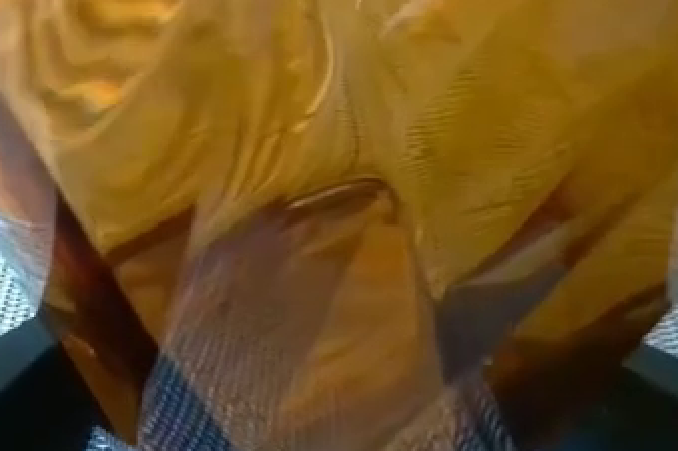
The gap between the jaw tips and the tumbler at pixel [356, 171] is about 5.4 cm.
